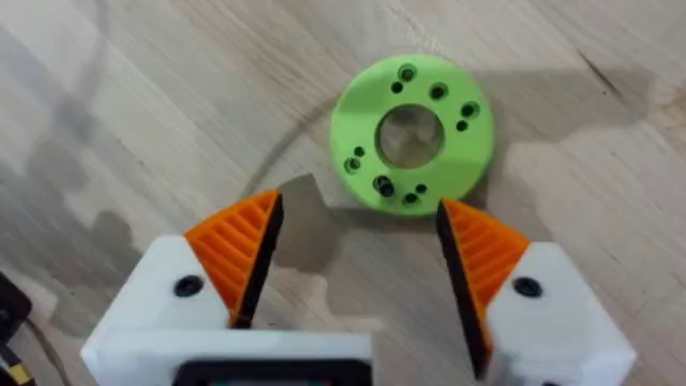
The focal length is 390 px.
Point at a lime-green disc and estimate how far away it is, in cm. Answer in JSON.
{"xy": [408, 79], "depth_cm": 21.0}
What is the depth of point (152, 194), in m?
0.26
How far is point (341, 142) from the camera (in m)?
0.22
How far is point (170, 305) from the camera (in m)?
0.14
